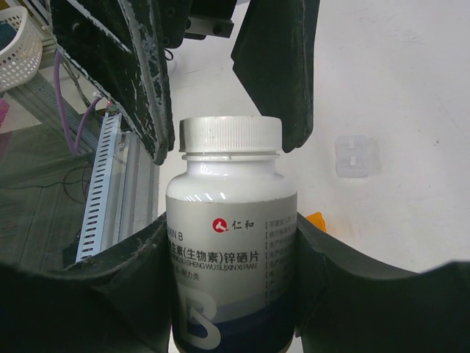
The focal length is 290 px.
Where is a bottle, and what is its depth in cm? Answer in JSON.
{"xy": [232, 207], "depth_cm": 8.9}
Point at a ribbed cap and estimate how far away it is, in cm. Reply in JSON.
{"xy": [211, 134], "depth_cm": 9.2}
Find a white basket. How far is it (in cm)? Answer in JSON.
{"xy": [20, 59], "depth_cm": 64.8}
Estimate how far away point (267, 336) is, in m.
0.10
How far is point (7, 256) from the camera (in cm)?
44.7
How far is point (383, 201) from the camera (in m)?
0.37
